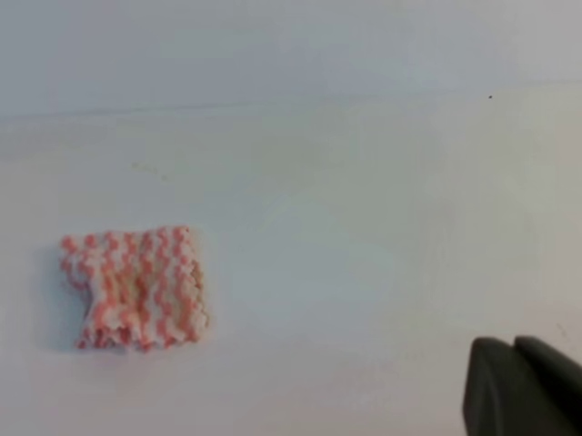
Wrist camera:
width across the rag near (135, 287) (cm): 7.6
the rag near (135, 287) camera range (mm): 352
